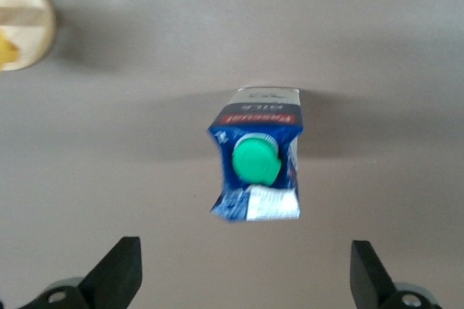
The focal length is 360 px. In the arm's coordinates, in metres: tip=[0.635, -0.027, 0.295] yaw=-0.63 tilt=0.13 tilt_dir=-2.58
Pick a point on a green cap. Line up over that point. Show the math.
Green cap: pixel (257, 163)
Where the gripper would land: (260, 184)
Gap right in the picture ≈ -0.002 m
Gap up in the picture ≈ 0.016 m
Picture right, in the arm's axes = (cos(yaw), sin(yaw)) = (cos(-0.63), sin(-0.63)) = (0.808, -0.589)
Picture up, in the arm's axes = (-sin(yaw), cos(yaw)) = (0.589, 0.808)
Move = gap right × picture right + gap up × picture up = -0.002 × (0.808, -0.589) + 0.016 × (0.589, 0.808) = (0.008, 0.014) m
Target = tip + move = (0.635, -0.027) + (0.008, 0.014) = (0.643, -0.013) m
Distance to move = √(0.008² + 0.014²) = 0.016 m
Lined up before moving (within 0.02 m)? 0.016 < 0.02, so yes
